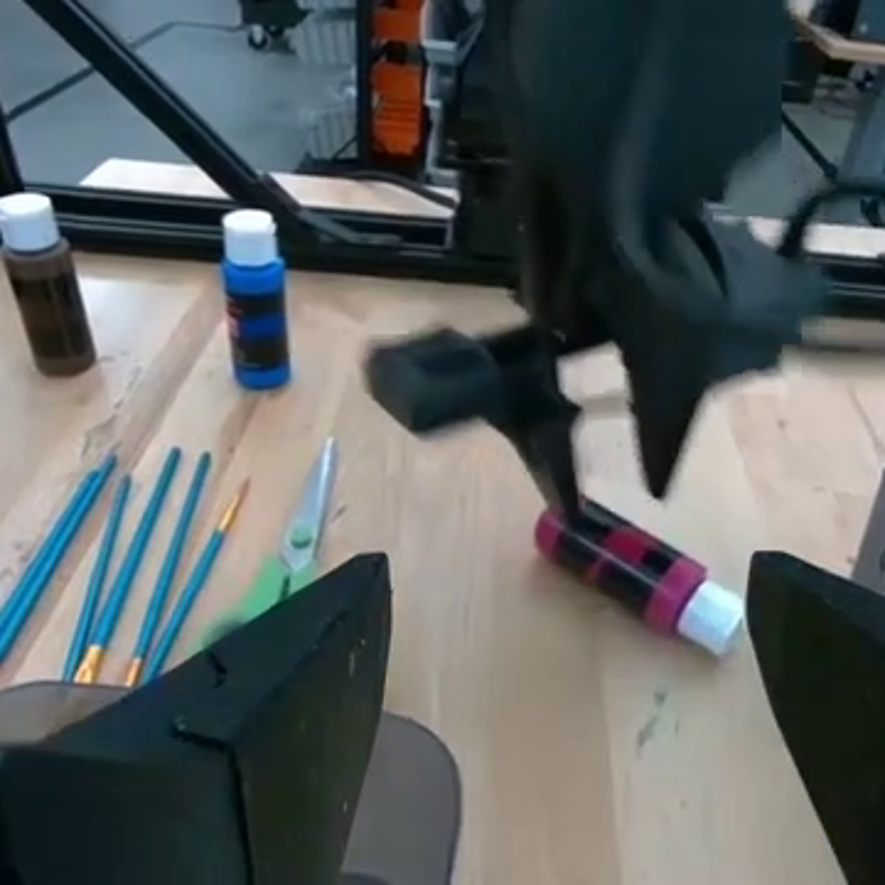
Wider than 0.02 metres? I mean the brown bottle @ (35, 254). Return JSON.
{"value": true}
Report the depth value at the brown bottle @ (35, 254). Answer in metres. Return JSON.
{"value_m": 0.416}
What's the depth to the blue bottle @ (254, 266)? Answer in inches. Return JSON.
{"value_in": 16.6}
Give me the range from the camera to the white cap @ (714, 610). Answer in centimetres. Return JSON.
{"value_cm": 33.4}
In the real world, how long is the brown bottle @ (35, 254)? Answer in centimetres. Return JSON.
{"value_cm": 10.1}
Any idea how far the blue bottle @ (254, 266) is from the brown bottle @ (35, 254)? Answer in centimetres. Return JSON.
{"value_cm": 11.5}
